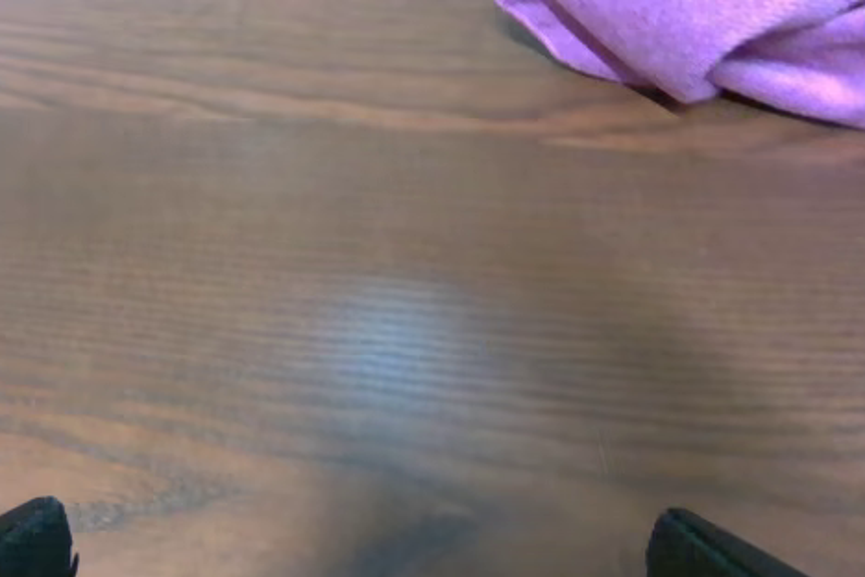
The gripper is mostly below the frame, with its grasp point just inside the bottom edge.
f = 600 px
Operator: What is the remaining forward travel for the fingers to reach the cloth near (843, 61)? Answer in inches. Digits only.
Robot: 8.6
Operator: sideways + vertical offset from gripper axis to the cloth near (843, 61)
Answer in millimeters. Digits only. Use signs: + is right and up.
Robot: (215, 70)
